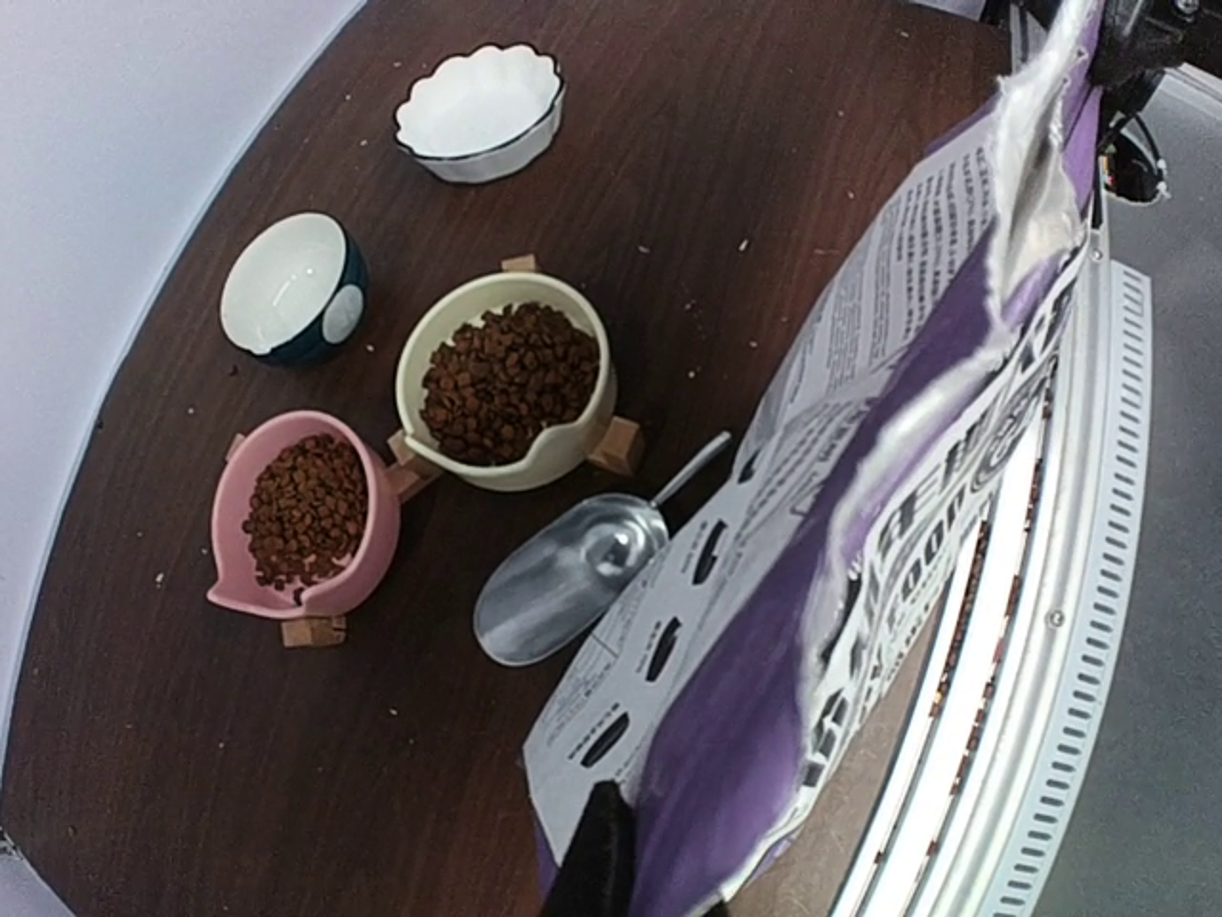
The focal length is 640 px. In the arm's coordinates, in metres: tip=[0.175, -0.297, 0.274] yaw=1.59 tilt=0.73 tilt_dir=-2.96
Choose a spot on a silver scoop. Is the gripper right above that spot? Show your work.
Silver scoop: at (558, 583)
Going straight down, the gripper lands at: (700, 709)
Error right in the image ≈ -0.072 m
Error up in the image ≈ 0.067 m
Image right, in the arm's axes = (cos(yaw), sin(yaw)) = (cos(1.59), sin(1.59)) = (-0.019, 1.000)
Image up, in the arm's axes = (-sin(yaw), cos(yaw)) = (-1.000, -0.019)
Move = error right × image right + error up × image up = -0.072 × (-0.019, 1.000) + 0.067 × (-1.000, -0.019) = (-0.066, -0.073) m
Goal = tip + move = (0.175, -0.297) + (-0.066, -0.073) = (0.109, -0.370) m
Length of the move = √((-0.066)² + (-0.073)²) = 0.098 m
Lined up (within 0.02 m)? 0.098 ≥ 0.02, so no
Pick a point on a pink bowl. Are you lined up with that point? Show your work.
Pink bowl: at (333, 597)
Going straight down, the gripper lands at: (700, 709)
Error right in the image ≈ -0.199 m
Error up in the image ≈ 0.055 m
Image right, in the arm's axes = (cos(yaw), sin(yaw)) = (cos(1.59), sin(1.59)) = (-0.019, 1.000)
Image up, in the arm's axes = (-sin(yaw), cos(yaw)) = (-1.000, -0.019)
Move = error right × image right + error up × image up = -0.199 × (-0.019, 1.000) + 0.055 × (-1.000, -0.019) = (-0.051, -0.200) m
Goal = tip + move = (0.175, -0.297) + (-0.051, -0.200) = (0.124, -0.497) m
Length of the move = √((-0.051)² + (-0.200)²) = 0.206 m
Lined up (within 0.02 m)? 0.206 ≥ 0.02, so no
